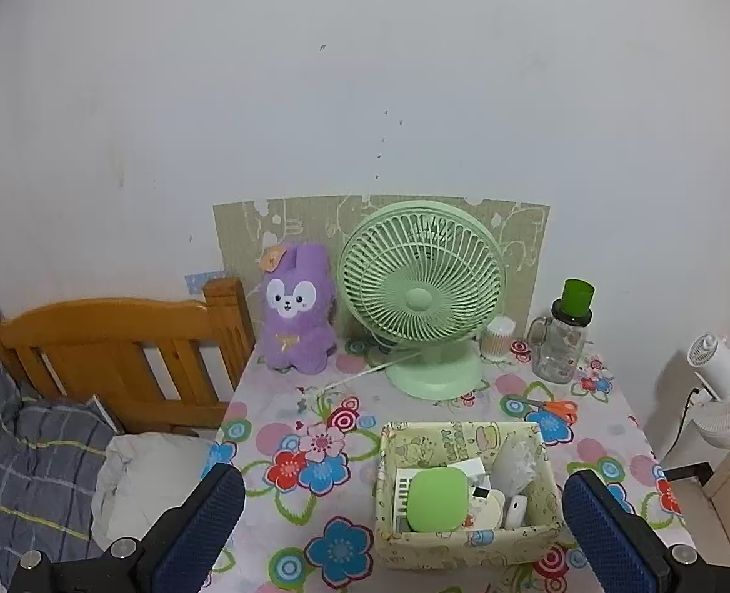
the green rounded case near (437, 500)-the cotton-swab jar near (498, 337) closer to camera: the green rounded case
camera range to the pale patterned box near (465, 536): 0.31 m
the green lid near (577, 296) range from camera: 0.55 m
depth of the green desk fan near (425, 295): 0.47 m
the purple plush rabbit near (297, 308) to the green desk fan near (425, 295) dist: 0.26 m
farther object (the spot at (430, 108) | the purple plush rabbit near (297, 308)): the purple plush rabbit near (297, 308)
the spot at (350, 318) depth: 0.76 m
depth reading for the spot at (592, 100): 0.51 m
